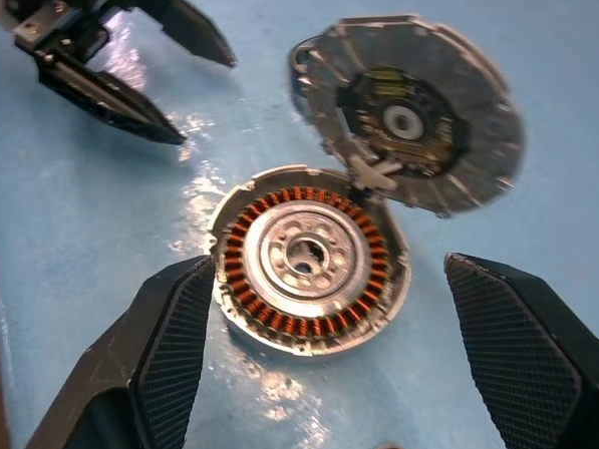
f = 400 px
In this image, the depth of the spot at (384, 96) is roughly 16.3 centimeters.
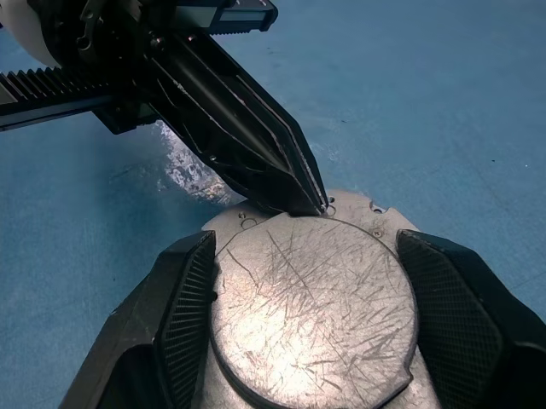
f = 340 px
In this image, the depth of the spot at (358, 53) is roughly 24.2 centimeters.
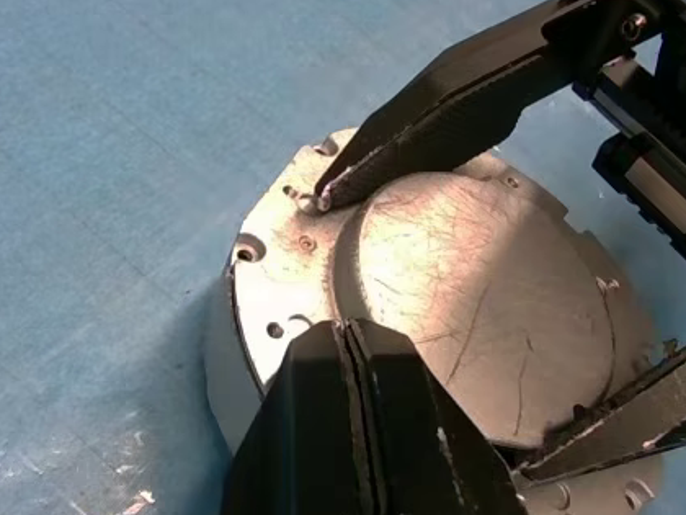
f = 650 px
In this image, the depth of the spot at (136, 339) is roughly 13.0 centimeters.
